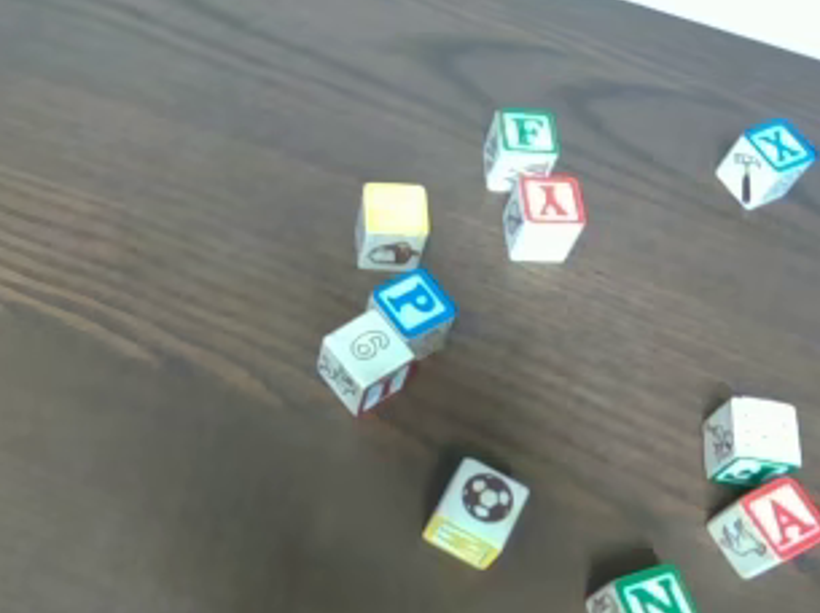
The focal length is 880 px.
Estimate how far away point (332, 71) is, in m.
0.495
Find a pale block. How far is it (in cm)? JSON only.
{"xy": [366, 358], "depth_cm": 38.0}
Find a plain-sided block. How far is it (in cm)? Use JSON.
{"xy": [748, 428], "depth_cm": 38.3}
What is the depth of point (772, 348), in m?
0.440
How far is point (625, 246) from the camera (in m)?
0.460
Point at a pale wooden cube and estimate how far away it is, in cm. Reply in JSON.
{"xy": [485, 498], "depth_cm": 35.6}
